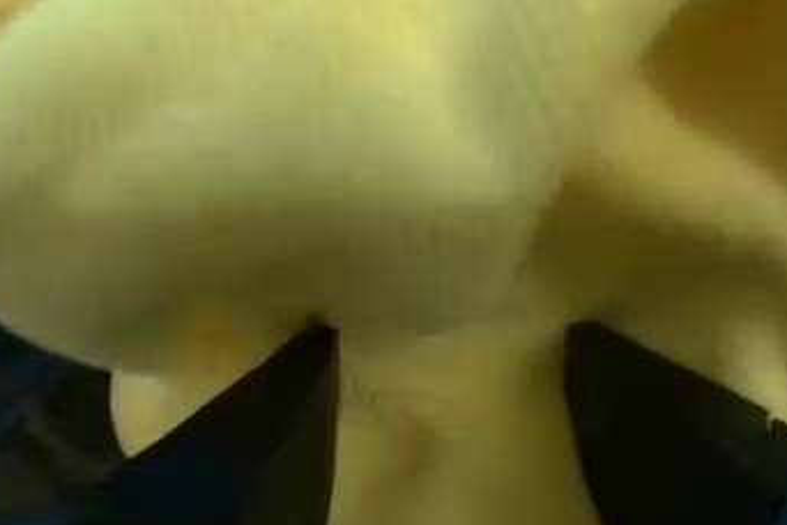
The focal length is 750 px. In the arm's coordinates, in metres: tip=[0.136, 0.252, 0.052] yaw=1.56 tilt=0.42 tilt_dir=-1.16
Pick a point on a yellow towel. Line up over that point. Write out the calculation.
Yellow towel: pixel (447, 387)
Spot straight below the gripper: (467, 356)
Gap right in the picture: about -0.001 m
Gap up in the picture: about -0.002 m
Picture right, in the arm's axes = (cos(yaw), sin(yaw)) = (cos(1.56), sin(1.56)) = (0.011, 1.000)
Picture up, in the arm's axes = (-sin(yaw), cos(yaw)) = (-1.000, 0.011)
Move = gap right * picture right + gap up * picture up = -0.001 * (0.011, 1.000) + (-0.002) * (-1.000, 0.011) = (0.002, -0.001) m
Target = tip + move = (0.136, 0.252) + (0.002, -0.001) = (0.138, 0.251) m
Length of the move = sqrt(0.002^2 + (-0.001)^2) = 0.002 m
Lined up to begin with (within 0.02 m)? 0.002 < 0.02, so yes
